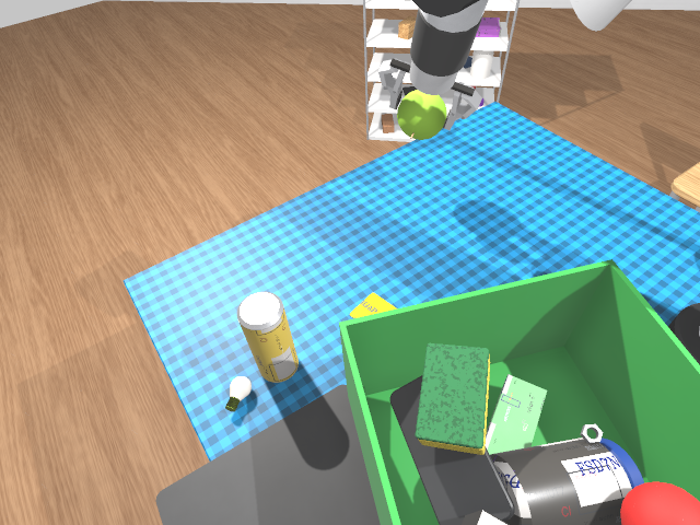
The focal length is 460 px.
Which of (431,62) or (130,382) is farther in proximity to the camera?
(130,382)

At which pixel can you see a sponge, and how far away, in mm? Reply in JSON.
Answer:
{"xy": [454, 398], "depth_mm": 416}

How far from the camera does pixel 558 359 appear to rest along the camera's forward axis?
606mm

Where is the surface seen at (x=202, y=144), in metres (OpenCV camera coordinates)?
(-0.770, -0.616, 2.433)

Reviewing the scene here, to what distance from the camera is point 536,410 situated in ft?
1.723

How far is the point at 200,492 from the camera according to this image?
525mm

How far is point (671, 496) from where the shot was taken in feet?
1.196

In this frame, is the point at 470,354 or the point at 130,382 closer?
the point at 470,354

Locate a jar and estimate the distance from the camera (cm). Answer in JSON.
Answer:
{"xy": [568, 482], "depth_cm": 40.5}

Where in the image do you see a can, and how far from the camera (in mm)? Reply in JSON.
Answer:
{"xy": [268, 336], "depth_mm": 523}

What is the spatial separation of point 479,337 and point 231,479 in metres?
0.330

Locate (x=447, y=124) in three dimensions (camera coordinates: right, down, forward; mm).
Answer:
(147, -208, 698)

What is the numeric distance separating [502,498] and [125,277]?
1.791m

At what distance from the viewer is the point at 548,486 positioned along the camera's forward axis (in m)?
0.401

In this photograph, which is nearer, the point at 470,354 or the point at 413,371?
the point at 470,354

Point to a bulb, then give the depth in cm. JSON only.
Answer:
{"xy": [237, 392], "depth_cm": 57.9}

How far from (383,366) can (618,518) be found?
25.9 centimetres

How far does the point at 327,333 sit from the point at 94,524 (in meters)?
1.102

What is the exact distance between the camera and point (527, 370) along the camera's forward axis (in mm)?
598

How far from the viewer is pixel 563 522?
393mm

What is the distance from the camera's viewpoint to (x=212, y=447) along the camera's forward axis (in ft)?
1.830
